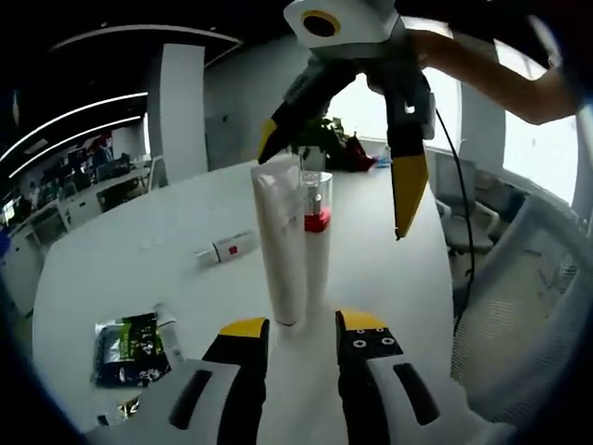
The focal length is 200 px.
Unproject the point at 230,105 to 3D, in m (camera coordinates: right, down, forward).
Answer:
(-1.196, -2.005, 2.774)

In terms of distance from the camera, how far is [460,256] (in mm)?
1255

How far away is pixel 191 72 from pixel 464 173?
11.624ft

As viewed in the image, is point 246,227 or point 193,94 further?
point 193,94

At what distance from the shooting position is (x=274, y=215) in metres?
0.124

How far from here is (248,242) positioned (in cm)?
35.3

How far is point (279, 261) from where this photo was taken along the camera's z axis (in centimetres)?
14.1

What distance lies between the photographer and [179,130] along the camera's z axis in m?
2.136

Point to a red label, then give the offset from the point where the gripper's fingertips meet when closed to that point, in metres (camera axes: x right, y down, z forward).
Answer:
(232, 249), offset (-0.118, -0.002, 0.207)

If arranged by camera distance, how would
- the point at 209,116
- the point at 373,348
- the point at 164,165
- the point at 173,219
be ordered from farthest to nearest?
the point at 209,116, the point at 164,165, the point at 173,219, the point at 373,348

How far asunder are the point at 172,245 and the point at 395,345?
44.4 centimetres

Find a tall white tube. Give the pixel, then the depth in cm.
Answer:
[281, 246], 13.6 cm

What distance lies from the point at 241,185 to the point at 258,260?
51.4 cm

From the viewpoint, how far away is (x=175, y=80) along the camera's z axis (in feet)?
5.776

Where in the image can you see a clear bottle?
(317,213)

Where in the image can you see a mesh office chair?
(528,324)

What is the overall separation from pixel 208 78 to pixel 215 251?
411.0 cm

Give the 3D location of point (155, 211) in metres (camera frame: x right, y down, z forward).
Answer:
(-0.505, -0.037, 0.548)

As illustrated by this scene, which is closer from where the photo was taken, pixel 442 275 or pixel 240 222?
pixel 442 275

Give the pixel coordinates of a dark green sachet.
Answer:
(130, 348)

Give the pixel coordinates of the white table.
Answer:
(120, 269)

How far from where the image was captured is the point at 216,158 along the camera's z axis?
3333 millimetres

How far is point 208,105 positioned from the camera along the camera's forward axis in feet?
9.652
